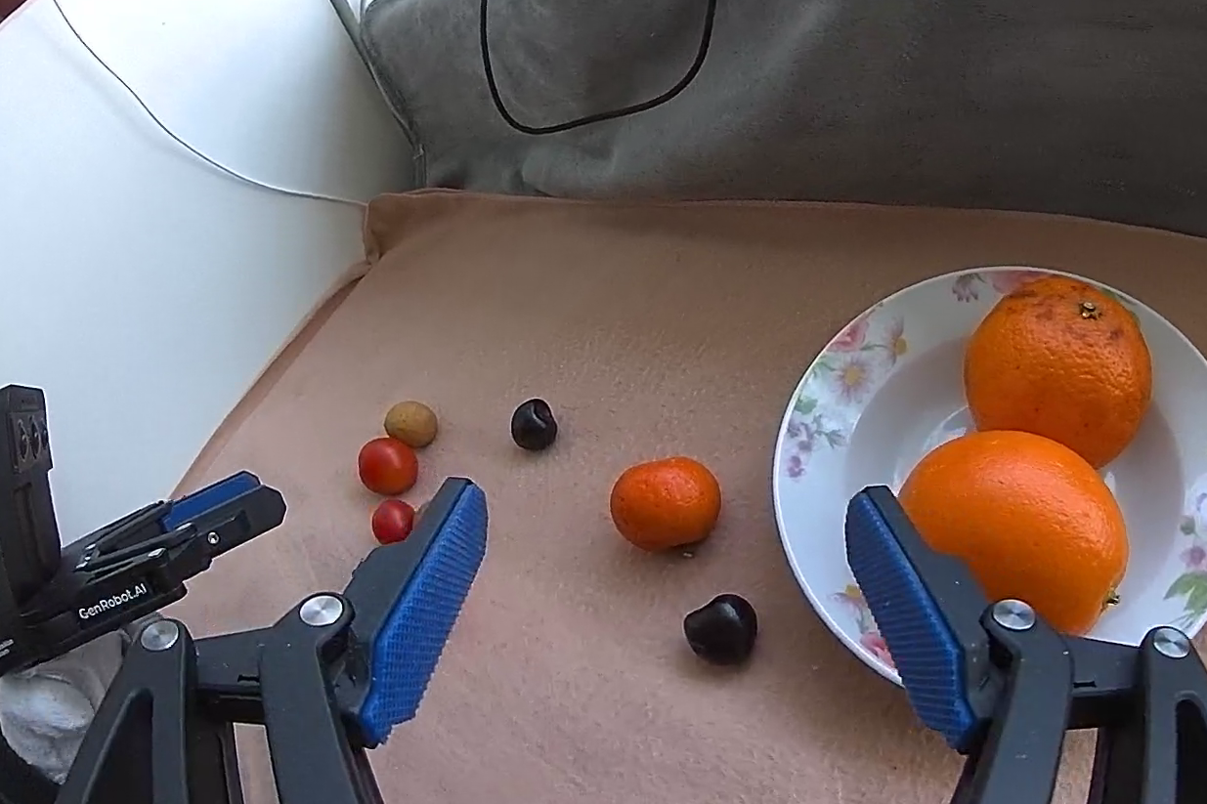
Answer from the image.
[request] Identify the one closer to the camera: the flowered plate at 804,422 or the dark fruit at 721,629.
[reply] the dark fruit
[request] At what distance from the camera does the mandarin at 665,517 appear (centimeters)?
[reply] 20.9 centimeters
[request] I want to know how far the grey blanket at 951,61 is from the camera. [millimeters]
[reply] 222 millimeters
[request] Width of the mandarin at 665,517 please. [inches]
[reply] 1.6 inches
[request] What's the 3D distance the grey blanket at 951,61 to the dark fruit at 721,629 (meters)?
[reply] 0.246 meters
